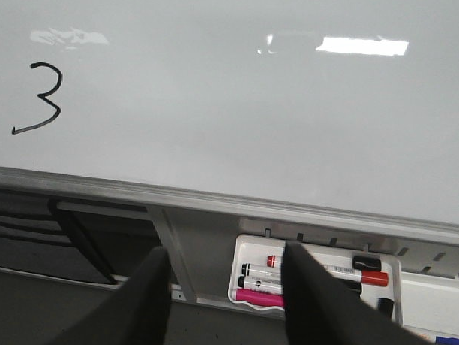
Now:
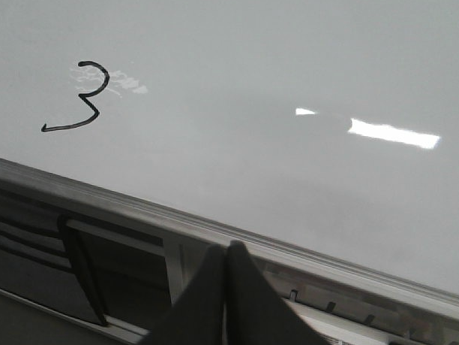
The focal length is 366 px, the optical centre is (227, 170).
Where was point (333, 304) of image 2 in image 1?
[301, 235]
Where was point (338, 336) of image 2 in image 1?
hidden
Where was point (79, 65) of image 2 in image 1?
[30, 67]
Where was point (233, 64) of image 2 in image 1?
[172, 47]
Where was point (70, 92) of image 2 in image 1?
[29, 93]
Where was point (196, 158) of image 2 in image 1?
[157, 137]
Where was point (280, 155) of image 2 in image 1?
[229, 124]
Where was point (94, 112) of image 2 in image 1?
[56, 109]
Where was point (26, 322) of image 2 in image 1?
[44, 292]
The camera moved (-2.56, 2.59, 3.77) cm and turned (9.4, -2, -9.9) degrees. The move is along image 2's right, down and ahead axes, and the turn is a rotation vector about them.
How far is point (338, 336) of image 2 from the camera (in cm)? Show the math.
Same point in image 1: hidden, so can't triangulate
Depth by eye ≈ 39.4 cm
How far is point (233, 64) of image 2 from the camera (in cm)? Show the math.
Same point in image 1: (172, 47)
Lens distortion: small
Corrected for the turn = (172, 47) rotated by (-9.4, 2, 9.9) degrees = (203, 105)
Disparity in y = 105 - 64 = 41 px
Pixels from centre = 105 - 170 = -65 px
Depth = (focal length × move down - pixels from centre × move ahead) / disparity = (366 × 2.59 - (-65) × 3.77) / 41 = (947.94 - (-245.05)) / 41 = 1192.99 / 41 = 29.1 cm
